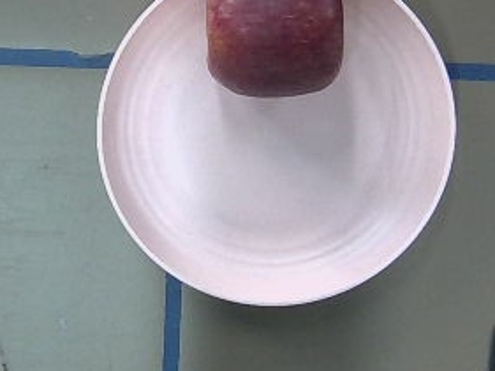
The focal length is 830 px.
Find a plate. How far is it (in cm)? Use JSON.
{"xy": [273, 206], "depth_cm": 48.0}
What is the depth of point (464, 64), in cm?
47.2
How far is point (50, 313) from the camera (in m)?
0.502
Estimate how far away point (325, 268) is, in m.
0.473
